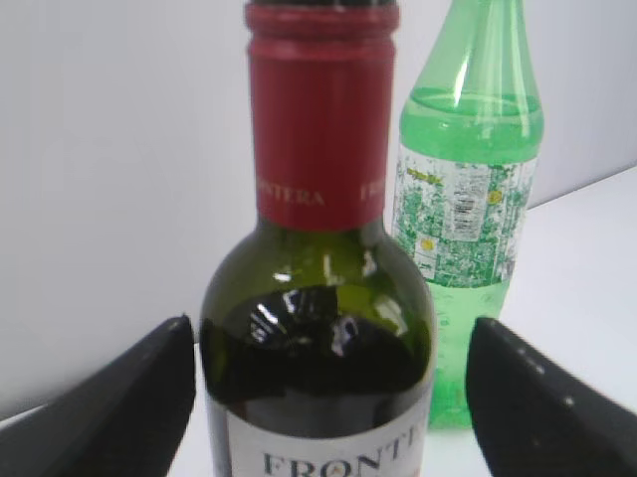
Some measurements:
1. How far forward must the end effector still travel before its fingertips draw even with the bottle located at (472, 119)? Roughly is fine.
4in or so.
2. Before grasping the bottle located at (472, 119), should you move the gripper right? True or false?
true
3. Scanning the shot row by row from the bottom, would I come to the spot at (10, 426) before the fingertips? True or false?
True.
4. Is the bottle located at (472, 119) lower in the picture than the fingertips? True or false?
False.
